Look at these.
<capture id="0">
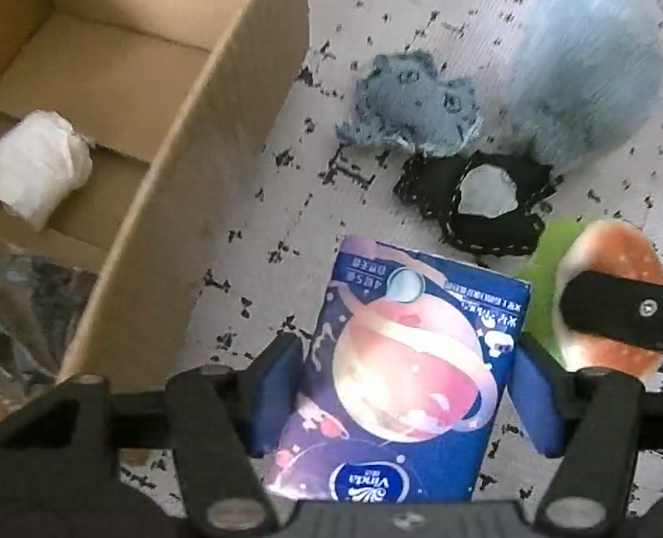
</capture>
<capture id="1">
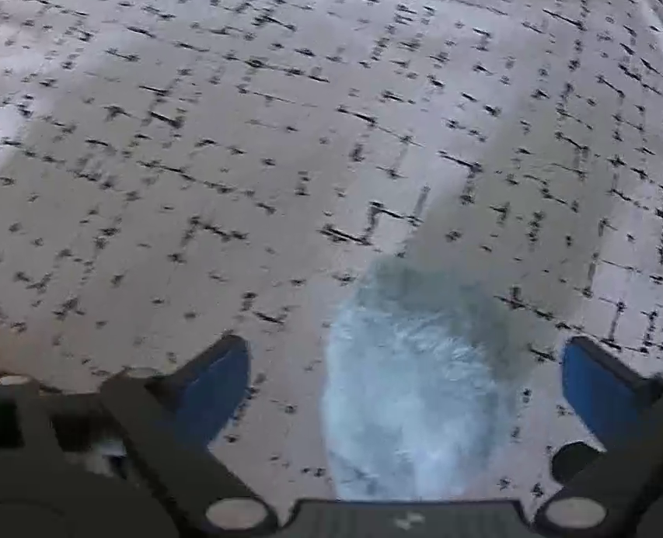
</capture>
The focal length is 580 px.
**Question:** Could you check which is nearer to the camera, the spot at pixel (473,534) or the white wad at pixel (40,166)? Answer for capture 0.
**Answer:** The spot at pixel (473,534)

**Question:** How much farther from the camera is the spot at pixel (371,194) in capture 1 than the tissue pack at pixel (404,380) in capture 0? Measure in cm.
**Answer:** 15.5 cm

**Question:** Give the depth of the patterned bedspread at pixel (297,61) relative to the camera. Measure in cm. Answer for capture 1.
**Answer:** 32.1 cm

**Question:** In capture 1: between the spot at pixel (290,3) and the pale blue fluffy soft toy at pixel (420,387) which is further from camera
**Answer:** The spot at pixel (290,3)

